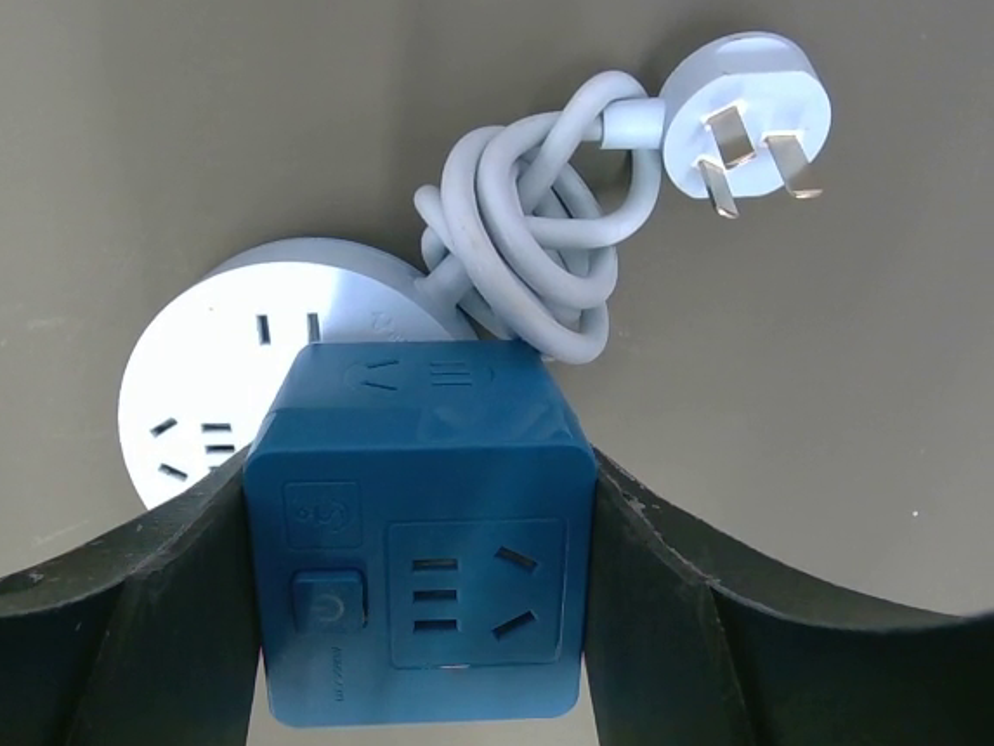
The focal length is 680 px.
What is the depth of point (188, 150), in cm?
18.1
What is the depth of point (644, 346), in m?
0.194
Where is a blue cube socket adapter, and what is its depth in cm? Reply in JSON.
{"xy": [420, 474], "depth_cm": 11.1}
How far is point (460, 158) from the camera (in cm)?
15.3
